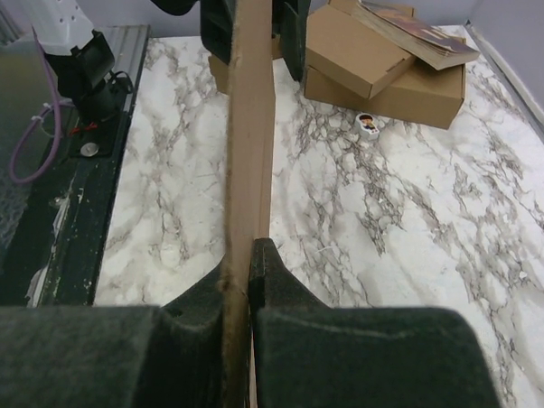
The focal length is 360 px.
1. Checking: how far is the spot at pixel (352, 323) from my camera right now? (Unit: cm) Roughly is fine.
3 cm
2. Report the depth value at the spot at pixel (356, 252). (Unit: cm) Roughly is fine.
49 cm
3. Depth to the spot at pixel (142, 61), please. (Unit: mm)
722 mm
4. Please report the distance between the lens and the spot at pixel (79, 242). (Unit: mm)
494 mm
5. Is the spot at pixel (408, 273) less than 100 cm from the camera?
Yes
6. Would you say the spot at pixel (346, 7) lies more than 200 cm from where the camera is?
No
